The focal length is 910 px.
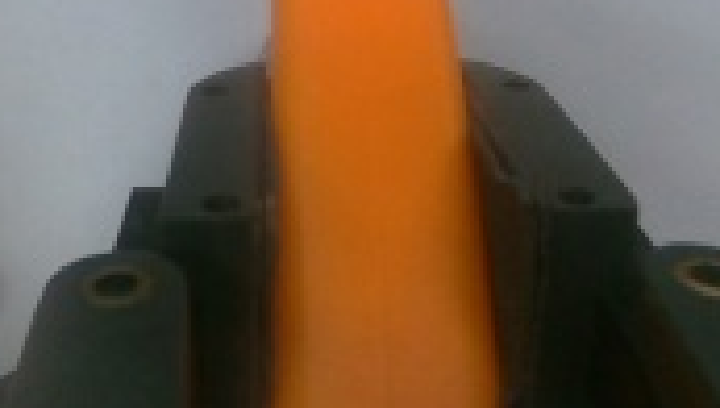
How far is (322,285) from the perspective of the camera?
0.260 feet

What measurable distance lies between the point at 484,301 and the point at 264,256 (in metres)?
0.019

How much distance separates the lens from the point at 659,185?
176 millimetres

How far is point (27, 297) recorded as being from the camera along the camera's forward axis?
16.0 cm

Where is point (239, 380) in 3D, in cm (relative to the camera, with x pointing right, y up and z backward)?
(-1.0, -1.5, -7.7)

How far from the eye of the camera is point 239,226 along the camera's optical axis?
7.4 cm

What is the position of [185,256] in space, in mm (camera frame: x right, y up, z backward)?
(-15, -4, -75)

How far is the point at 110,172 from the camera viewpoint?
6.80 inches

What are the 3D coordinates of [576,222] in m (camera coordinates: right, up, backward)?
(0.017, -0.001, -0.073)

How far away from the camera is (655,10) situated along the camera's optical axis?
196 mm

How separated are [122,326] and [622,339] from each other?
0.123 ft

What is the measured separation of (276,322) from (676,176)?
0.118 meters

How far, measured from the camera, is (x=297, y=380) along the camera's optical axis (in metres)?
0.077

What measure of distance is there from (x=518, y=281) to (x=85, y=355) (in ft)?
0.116

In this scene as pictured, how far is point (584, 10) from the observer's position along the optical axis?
19.6cm

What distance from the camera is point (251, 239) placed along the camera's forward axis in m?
0.075

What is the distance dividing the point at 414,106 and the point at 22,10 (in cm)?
13.9
